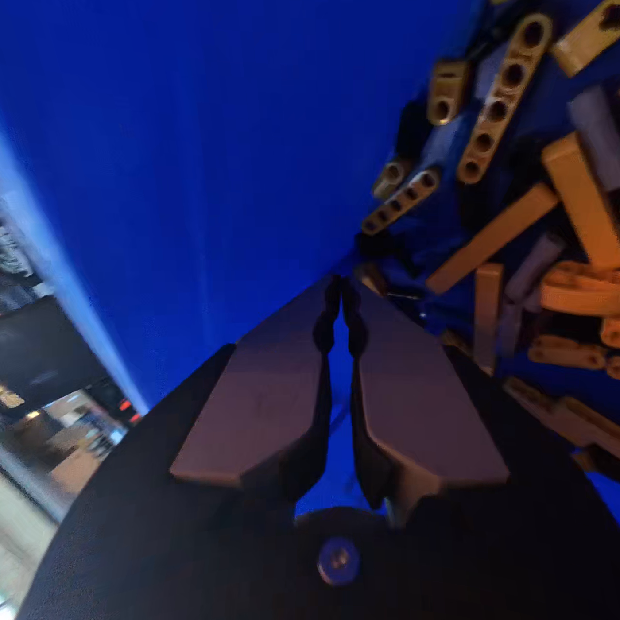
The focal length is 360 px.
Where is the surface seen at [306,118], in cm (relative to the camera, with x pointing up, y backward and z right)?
(4.0, -7.5, 0.0)

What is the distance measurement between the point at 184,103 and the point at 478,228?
93mm

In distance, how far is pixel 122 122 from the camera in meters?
0.052

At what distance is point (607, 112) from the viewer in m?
0.075

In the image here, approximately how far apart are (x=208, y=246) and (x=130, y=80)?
0.120 ft

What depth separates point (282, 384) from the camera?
3.33 inches

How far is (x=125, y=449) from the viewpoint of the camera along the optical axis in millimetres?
72

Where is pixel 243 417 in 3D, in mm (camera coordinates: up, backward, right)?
(-23, -77, -14)

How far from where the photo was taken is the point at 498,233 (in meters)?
0.104

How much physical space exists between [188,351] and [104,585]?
5.9 cm

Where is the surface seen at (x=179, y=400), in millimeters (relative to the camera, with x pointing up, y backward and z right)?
(-20, -82, -28)

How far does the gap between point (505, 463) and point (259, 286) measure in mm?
79

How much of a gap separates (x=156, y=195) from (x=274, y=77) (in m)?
0.029

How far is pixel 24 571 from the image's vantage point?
416.9 centimetres

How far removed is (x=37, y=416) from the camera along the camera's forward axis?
16.159 feet

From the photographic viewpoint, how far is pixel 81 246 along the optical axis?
0.061m

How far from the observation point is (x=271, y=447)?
7.0cm

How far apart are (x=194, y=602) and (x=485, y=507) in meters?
0.045
